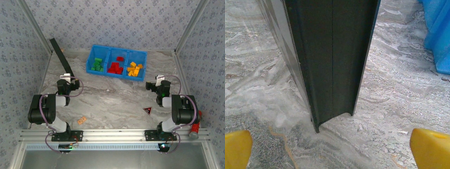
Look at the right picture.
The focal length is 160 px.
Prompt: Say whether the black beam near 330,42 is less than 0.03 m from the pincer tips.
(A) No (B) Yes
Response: A

